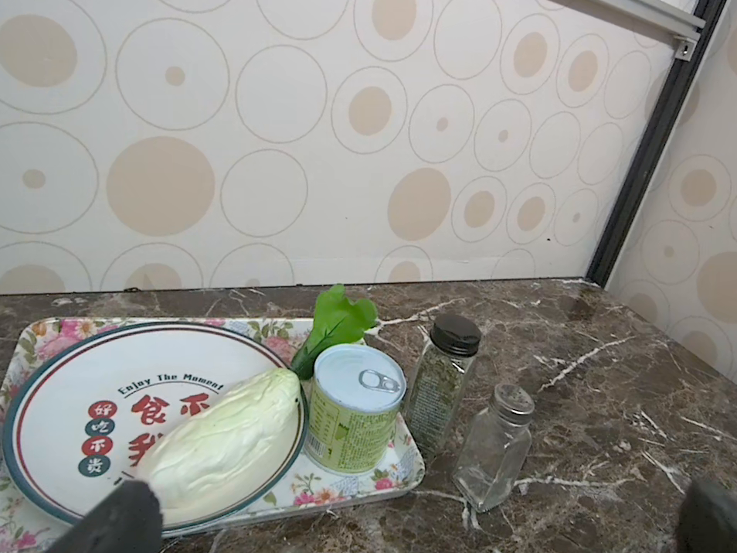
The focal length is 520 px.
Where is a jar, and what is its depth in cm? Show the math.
Location: (500, 440)
Opposite edges: (471, 504), (520, 387)
Span in the image = √((520 − 471)² + (504 − 387)²) = 127 px
Real span ≈ 9.5 cm
Depth = focal length × real span / span in the image = 520 × 9.5 / 127 = 38.9 cm
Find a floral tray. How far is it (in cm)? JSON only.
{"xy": [5, 530], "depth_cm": 29.4}
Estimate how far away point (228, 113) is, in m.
0.560
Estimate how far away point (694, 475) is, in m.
0.527
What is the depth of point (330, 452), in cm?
39.7
